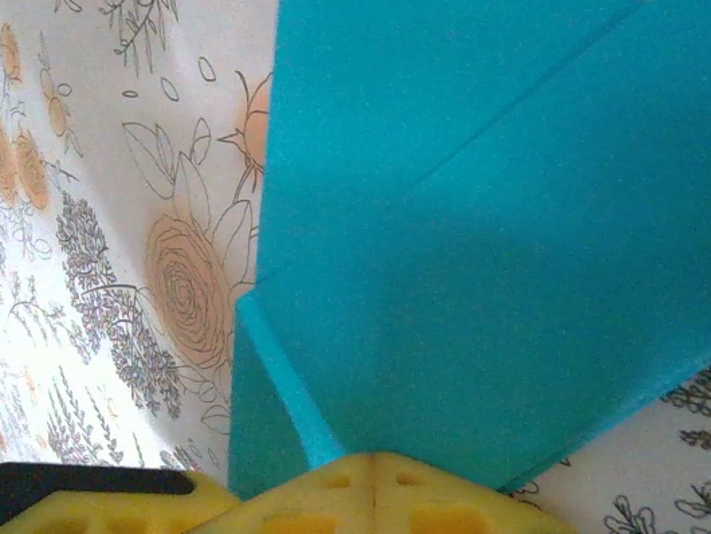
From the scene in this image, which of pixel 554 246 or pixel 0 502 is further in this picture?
pixel 0 502

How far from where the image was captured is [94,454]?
0.23m

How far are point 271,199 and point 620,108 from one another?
2.38 inches

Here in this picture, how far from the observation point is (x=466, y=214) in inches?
2.69

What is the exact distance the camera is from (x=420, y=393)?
0.263 ft

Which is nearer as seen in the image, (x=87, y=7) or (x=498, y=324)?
(x=498, y=324)

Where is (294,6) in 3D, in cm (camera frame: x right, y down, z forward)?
(-0.9, -4.0, 8.0)

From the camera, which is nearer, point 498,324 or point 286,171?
point 498,324

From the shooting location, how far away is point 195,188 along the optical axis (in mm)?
115

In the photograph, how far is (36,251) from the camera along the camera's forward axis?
21.4cm

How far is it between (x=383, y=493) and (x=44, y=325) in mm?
215

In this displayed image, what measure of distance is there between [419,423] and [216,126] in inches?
2.65

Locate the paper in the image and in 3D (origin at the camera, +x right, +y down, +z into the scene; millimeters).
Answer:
(497, 226), at (18, -5, 65)

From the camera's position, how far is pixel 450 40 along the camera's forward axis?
0.06 metres

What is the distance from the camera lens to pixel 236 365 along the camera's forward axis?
4.58 inches

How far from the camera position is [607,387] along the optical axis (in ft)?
0.20

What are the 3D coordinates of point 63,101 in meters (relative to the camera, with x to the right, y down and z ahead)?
(-0.086, -0.049, 0.155)

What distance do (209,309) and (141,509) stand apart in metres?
0.04
